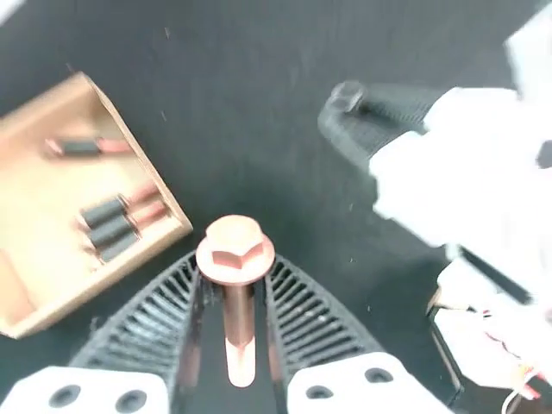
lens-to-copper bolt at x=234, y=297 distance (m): 0.119
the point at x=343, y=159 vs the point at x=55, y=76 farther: point at x=55, y=76
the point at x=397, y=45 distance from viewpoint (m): 0.378
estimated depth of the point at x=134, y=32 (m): 0.419
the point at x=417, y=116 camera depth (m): 0.214
